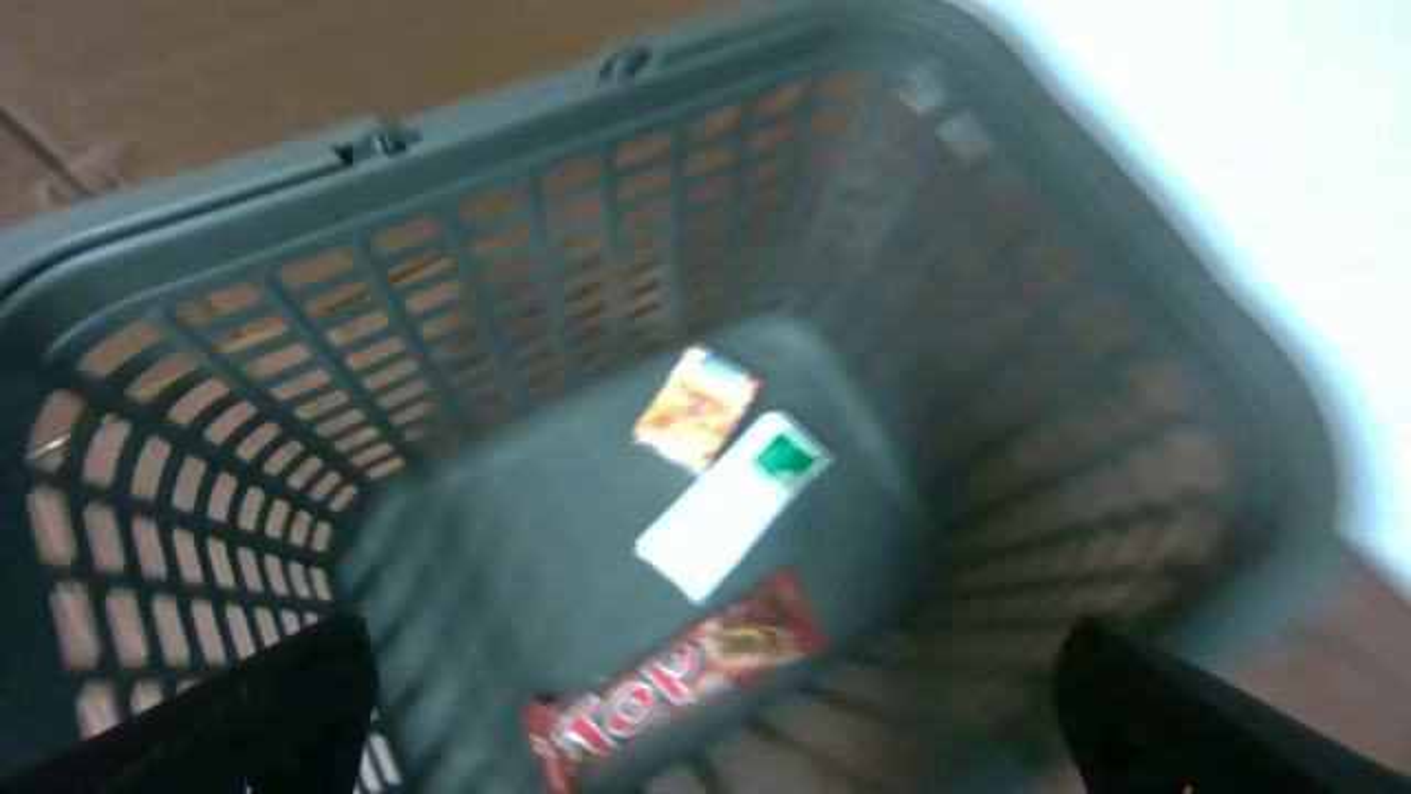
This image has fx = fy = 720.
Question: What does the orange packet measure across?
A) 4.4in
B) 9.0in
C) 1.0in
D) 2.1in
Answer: D

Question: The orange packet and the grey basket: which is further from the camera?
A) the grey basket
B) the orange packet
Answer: B

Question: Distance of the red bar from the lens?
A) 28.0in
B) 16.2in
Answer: B

